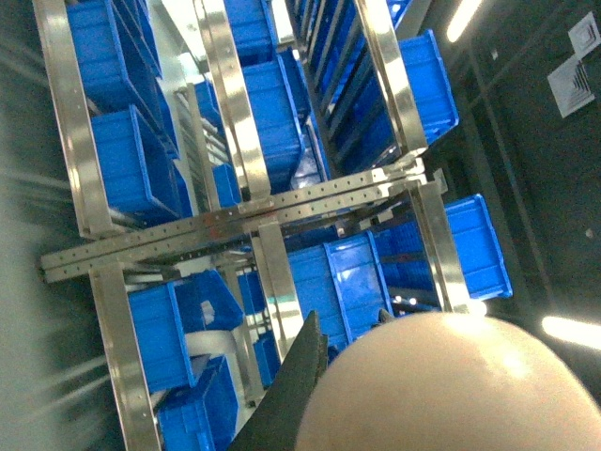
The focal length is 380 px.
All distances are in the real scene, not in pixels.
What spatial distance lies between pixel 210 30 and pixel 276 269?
2.854ft

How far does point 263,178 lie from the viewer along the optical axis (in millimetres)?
1246

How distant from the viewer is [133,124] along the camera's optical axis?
1.32 m

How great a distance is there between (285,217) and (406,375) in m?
1.33

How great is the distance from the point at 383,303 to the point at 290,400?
1256mm

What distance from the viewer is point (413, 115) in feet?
4.17

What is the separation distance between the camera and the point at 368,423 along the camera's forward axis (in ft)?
0.20

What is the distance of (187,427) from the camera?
1278mm

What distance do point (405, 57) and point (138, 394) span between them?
145.7 cm

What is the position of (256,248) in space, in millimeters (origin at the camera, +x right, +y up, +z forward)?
(-173, -49, 1244)

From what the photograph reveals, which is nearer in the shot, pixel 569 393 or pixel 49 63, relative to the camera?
pixel 569 393

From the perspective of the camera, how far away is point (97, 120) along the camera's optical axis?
4.328 feet

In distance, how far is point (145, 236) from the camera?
1378 millimetres

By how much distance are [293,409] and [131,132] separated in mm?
1441

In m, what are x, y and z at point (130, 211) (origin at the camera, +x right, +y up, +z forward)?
(-0.646, 0.078, 1.361)

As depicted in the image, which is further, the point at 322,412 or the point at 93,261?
the point at 93,261

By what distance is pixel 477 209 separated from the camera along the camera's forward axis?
129.0 centimetres

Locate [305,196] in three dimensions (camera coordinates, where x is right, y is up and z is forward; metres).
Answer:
(-0.014, 0.135, 1.390)

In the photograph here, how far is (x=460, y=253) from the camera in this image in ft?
4.22

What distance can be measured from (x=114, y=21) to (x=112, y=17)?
14mm
